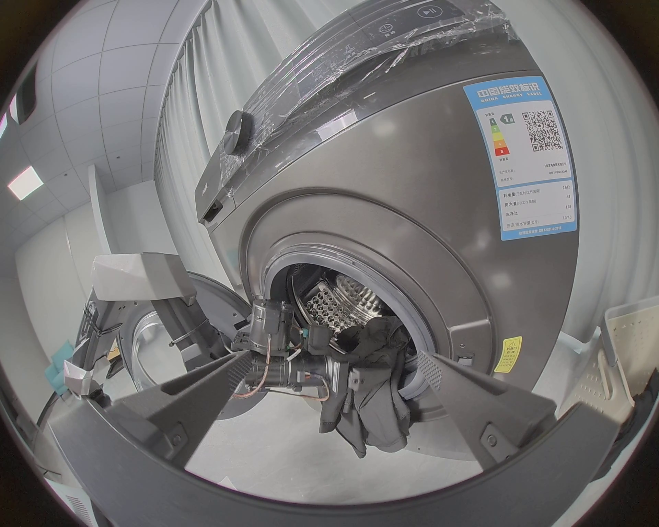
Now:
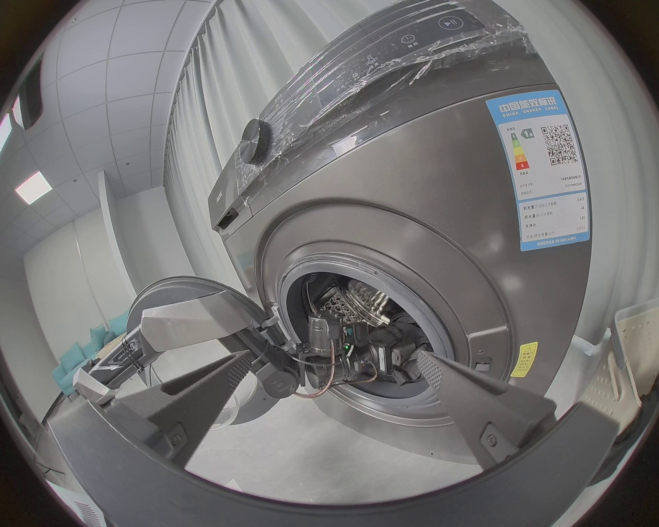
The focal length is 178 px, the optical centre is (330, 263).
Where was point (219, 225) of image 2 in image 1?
[205, 218]
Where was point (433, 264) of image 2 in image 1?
[411, 254]
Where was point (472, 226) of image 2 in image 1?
[450, 214]
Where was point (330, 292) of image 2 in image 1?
[318, 287]
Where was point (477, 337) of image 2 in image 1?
[459, 330]
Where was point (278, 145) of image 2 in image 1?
[259, 136]
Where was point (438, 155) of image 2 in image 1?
[414, 142]
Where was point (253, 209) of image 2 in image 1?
[237, 200]
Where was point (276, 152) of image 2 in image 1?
[257, 143]
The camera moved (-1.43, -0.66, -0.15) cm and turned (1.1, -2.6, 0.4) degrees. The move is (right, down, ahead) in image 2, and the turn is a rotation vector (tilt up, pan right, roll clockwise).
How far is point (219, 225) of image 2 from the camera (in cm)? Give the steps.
Match in image 1: (205, 218)
Lens distortion: too large to triangulate
Depth ≈ 37.0 cm
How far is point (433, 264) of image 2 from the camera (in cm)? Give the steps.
Match in image 1: (411, 254)
Lens distortion: too large to triangulate
Depth ≈ 14.9 cm
